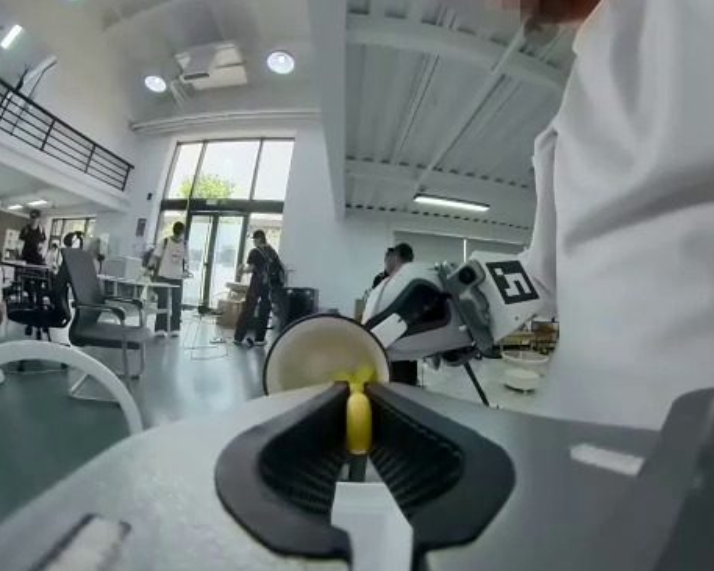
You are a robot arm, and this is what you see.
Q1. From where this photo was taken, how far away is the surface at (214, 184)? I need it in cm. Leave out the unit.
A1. 460

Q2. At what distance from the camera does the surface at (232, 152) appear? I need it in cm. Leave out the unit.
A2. 462

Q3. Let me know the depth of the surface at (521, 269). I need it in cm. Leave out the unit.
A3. 24

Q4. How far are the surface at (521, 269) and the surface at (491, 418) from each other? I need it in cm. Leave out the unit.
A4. 23

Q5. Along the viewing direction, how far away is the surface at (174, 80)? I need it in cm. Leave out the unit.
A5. 316

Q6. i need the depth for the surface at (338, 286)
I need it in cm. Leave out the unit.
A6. 478

